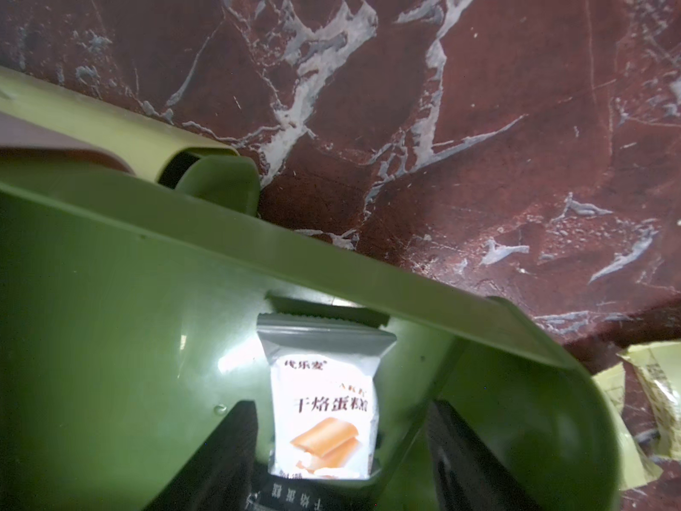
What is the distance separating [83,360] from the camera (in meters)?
0.13

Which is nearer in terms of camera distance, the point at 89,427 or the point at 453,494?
the point at 453,494

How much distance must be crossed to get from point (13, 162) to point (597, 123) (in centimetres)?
21.4

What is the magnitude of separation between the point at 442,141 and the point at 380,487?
0.572 feet

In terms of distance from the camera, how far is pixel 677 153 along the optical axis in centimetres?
13.5

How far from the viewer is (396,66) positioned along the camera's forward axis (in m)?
0.15

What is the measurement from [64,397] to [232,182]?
0.400ft

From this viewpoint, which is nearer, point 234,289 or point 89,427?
point 234,289

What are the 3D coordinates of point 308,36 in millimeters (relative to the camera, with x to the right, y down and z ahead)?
(-17, -109, 151)

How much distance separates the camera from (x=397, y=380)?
133mm

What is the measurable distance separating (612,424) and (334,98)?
0.16 metres

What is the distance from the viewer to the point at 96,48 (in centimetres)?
17.4

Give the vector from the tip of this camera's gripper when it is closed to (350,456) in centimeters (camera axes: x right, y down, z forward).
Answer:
(0.4, 3.4, 3.4)

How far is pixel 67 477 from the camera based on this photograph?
5.97 inches

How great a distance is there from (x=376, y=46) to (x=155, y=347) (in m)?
0.17

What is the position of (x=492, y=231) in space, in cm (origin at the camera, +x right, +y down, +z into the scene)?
(8.6, -1.3, 16.2)

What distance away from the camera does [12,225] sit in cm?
10.3

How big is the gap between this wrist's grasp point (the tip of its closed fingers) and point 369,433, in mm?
41

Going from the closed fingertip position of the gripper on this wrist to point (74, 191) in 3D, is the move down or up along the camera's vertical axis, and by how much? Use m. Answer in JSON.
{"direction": "up", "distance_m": 0.062}

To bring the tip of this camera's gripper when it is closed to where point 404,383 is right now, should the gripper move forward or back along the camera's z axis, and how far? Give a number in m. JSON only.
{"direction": "forward", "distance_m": 0.038}

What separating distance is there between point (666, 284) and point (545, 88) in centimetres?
11.7

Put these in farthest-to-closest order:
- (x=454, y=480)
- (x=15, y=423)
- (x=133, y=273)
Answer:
(x=15, y=423)
(x=133, y=273)
(x=454, y=480)

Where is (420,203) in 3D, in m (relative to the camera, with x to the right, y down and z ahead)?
(0.046, -0.028, 0.165)

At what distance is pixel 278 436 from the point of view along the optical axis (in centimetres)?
12.9

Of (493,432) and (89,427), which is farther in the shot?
(89,427)

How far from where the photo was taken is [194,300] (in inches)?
4.65

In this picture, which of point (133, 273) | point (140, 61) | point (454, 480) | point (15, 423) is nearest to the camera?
point (454, 480)
